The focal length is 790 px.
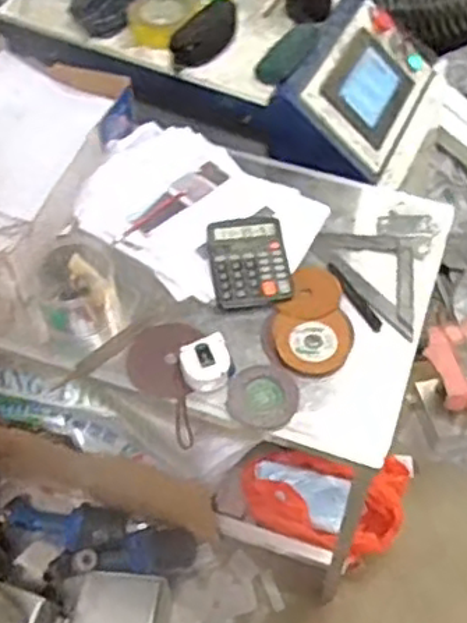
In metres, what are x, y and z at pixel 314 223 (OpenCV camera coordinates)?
(0.128, -0.139, 1.234)

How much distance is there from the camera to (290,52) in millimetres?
1325

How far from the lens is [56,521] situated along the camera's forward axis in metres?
1.496

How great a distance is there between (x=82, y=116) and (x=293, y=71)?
34.9 cm

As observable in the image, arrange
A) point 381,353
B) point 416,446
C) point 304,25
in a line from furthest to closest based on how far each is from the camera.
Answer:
point 416,446, point 304,25, point 381,353

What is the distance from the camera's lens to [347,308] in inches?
44.60

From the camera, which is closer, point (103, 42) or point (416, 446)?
point (103, 42)

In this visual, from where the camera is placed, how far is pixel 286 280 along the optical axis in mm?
1154

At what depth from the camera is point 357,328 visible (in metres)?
1.114

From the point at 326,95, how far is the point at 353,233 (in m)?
0.254

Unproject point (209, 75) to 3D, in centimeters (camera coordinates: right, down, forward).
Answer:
(-4.0, -39.8, 132.0)

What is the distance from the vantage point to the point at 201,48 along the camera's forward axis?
4.379ft

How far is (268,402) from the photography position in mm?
1052

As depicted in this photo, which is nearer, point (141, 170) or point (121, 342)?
point (121, 342)

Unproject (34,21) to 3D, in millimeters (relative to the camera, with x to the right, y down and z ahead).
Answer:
(-354, -516, 1409)

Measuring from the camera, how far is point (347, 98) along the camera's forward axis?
1.326 meters

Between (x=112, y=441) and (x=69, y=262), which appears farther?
(x=112, y=441)

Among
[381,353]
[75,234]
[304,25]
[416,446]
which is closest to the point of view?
[381,353]

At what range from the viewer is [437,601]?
1.506 metres

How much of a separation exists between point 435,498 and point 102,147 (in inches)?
37.41

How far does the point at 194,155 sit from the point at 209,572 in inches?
30.72

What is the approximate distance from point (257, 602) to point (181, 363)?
0.646 meters

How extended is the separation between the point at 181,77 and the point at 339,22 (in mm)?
312
